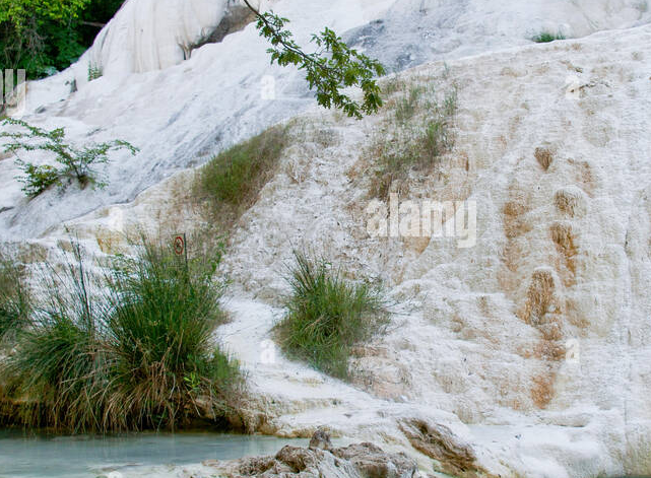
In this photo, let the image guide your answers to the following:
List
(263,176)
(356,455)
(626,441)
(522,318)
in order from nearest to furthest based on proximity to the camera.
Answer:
(356,455), (626,441), (522,318), (263,176)

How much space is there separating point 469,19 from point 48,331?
7.23 meters

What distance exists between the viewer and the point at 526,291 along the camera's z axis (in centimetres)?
772

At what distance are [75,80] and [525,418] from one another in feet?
44.2

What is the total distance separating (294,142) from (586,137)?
3.31 m

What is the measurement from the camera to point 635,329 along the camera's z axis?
23.4 ft

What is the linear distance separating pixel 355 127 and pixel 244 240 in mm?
1791

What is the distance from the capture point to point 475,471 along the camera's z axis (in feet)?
18.9

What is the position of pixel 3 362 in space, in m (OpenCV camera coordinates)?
(-2.44, 0.95, 7.69)

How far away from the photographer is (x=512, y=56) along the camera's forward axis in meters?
10.00

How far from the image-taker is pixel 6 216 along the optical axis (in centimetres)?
1245

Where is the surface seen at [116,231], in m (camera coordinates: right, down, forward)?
(-2.15, -0.07, 10.34)

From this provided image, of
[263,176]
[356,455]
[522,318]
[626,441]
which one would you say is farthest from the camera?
[263,176]

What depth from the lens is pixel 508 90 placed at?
31.6ft

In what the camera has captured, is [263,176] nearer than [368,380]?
No

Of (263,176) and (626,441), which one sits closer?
(626,441)

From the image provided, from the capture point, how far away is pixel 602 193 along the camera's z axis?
7.99m

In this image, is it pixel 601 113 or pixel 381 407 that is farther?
pixel 601 113

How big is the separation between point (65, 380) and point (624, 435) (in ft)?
12.6

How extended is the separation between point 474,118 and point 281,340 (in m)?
3.21

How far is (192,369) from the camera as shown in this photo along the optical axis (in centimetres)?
696

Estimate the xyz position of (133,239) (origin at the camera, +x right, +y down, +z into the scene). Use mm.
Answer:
(-1915, 5, 10040)

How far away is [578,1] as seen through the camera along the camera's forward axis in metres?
11.9
